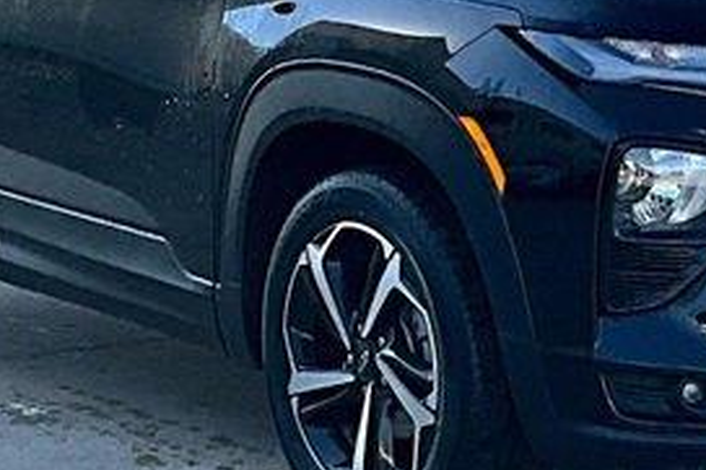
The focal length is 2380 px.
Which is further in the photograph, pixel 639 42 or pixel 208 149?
pixel 208 149

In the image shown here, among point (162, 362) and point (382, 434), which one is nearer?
point (382, 434)

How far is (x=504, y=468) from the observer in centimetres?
453

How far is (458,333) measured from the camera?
4424 millimetres

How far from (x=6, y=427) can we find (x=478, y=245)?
6.37ft

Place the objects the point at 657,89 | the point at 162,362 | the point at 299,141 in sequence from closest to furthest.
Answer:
the point at 657,89 < the point at 299,141 < the point at 162,362

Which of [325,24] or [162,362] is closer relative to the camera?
[325,24]

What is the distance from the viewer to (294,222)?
15.9ft

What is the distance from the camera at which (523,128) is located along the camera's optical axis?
4263 mm

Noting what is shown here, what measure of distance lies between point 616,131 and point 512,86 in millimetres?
238

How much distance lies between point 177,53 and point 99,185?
46 centimetres

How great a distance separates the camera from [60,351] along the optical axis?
6.79 meters

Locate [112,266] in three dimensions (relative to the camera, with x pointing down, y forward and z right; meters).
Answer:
(0.07, 5.44, -0.54)

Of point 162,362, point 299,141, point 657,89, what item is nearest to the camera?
point 657,89

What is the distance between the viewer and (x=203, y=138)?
5073 millimetres

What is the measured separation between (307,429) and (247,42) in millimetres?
805

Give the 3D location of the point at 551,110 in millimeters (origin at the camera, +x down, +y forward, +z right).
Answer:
(-221, 4223, 353)

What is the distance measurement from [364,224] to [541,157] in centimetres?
54

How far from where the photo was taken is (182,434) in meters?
5.77

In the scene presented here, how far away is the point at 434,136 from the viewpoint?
14.5ft

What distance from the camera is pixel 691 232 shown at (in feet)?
13.6

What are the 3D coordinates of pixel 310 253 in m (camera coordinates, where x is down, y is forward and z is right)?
(0.04, 4.82, -0.09)

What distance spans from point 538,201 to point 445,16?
0.45 meters
